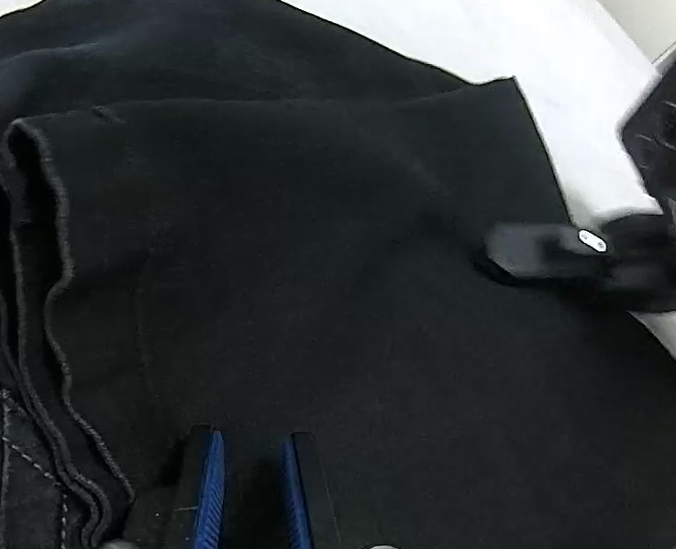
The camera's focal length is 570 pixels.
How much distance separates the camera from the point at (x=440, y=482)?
It's about 6.0 inches away.
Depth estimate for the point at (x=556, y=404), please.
Roughly 7.8 inches from the viewpoint.
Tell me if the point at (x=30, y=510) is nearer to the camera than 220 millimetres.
Yes
